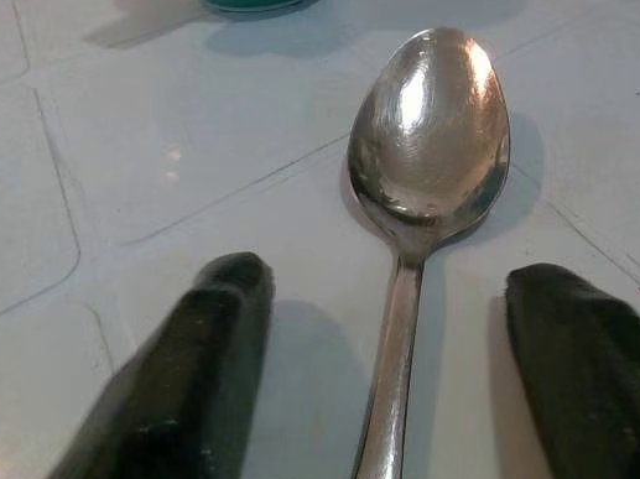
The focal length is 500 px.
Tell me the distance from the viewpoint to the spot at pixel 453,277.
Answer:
approximately 113 mm
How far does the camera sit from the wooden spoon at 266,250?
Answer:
I can't spot any wooden spoon.
